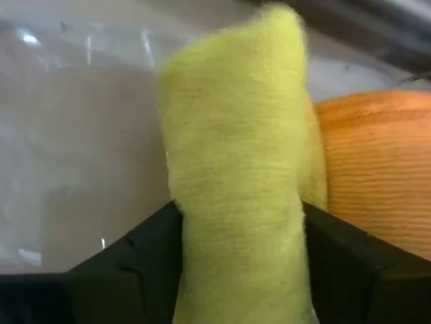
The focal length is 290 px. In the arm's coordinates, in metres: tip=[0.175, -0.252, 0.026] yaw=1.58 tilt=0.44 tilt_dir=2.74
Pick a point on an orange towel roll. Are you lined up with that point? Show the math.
Orange towel roll: pixel (417, 171)
Going straight down, the gripper lands at: (245, 210)
Gap right in the picture ≈ 0.052 m
Gap up in the picture ≈ 0.015 m
Picture right, in the arm's axes = (cos(yaw), sin(yaw)) = (cos(1.58), sin(1.58)) = (-0.009, 1.000)
Picture up, in the arm's axes = (-sin(yaw), cos(yaw)) = (-1.000, -0.009)
Move = gap right × picture right + gap up × picture up = 0.052 × (-0.009, 1.000) + 0.015 × (-1.000, -0.009) = (-0.015, 0.052) m
New position = tip + move = (0.175, -0.252) + (-0.015, 0.052) = (0.160, -0.200) m
Length of the move = √((-0.015)² + 0.052²) = 0.054 m
Lined up (within 0.02 m)? 0.054 ≥ 0.02, so no
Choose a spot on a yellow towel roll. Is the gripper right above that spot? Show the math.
Yellow towel roll: pixel (236, 153)
Going straight down, the gripper lands at: (245, 210)
Gap right in the picture ≈ -0.010 m
Gap up in the picture ≈ 0.019 m
Picture right, in the arm's axes = (cos(yaw), sin(yaw)) = (cos(1.58), sin(1.58)) = (-0.009, 1.000)
Picture up, in the arm's axes = (-sin(yaw), cos(yaw)) = (-1.000, -0.009)
Move = gap right × picture right + gap up × picture up = -0.010 × (-0.009, 1.000) + 0.019 × (-1.000, -0.009) = (-0.019, -0.010) m
New position = tip + move = (0.175, -0.252) + (-0.019, -0.010) = (0.156, -0.262) m
Length of the move = √((-0.019)² + (-0.010)²) = 0.021 m
Lined up (within 0.02 m)? 0.021 ≥ 0.02, so no
